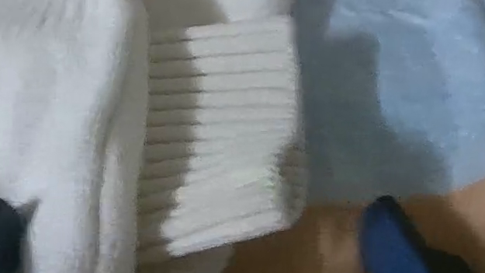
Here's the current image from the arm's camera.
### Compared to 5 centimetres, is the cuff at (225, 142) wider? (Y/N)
N

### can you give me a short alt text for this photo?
a blurry close-up of white ribbed fabric beside a pale blue sheet.

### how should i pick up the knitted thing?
pinch a fold gently and lift slowly

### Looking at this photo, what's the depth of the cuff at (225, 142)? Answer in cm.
10.8 centimetres, roughly.

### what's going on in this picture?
soft white fabric with a ribbed section lies next to a light blue material, with a brown surface showing at the lower right and dark shapes at the bottom edges.

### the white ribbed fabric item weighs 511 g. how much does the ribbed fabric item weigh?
it weighs 511 g.

